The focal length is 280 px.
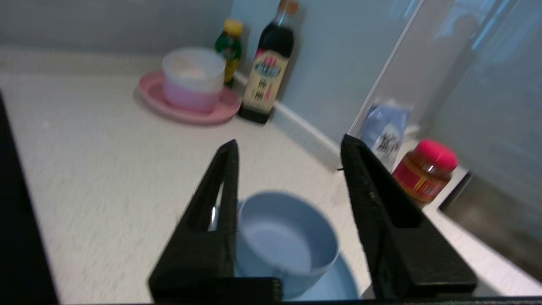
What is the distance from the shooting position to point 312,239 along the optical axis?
32.0cm

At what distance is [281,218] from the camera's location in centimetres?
33.5

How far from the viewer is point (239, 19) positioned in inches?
24.71

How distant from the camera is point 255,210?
0.322 meters

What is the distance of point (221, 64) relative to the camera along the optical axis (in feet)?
1.671

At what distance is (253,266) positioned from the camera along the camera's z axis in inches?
10.22
